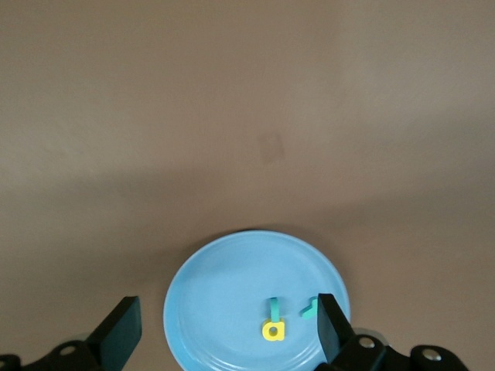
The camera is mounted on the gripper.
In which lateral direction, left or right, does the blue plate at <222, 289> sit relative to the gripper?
Left
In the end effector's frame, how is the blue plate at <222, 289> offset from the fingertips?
Left 2.0 cm / down 6.2 cm / forward 15.8 cm
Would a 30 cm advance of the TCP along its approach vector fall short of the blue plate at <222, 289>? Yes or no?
No
